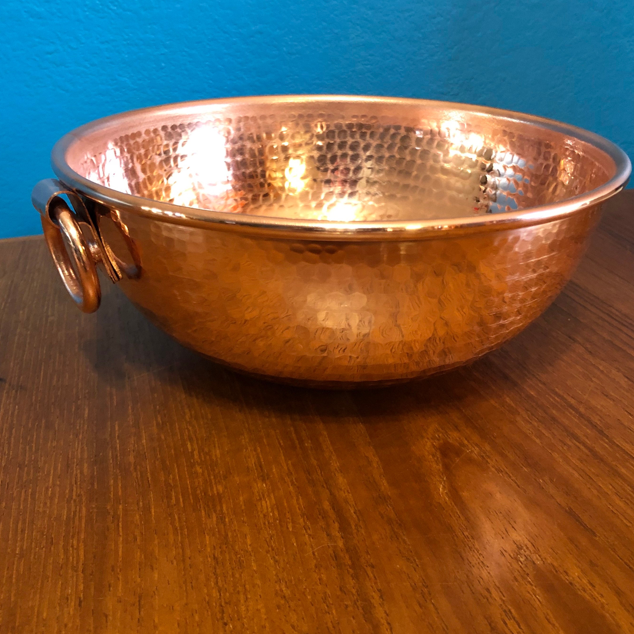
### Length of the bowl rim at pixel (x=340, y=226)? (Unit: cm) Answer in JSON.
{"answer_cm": 24.1}

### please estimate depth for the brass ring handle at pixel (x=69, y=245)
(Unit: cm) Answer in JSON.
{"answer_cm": 40.9}

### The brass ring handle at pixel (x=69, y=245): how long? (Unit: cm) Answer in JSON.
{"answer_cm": 6.4}

